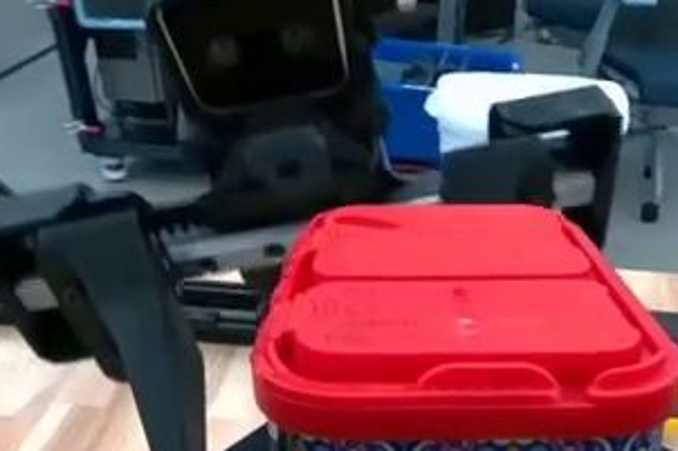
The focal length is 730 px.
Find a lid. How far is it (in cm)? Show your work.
Pixel: (459, 326)
Edge pixels: (263, 321), (654, 321)
Apparent size = 654 - 263 = 391 px
Actual size ≈ 4.4 cm
Depth = focal length · actual size / apparent size = 730 · 4.4 / 391 = 8.2 cm
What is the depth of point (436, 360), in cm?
7.4
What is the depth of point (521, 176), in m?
0.18
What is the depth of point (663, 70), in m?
2.31
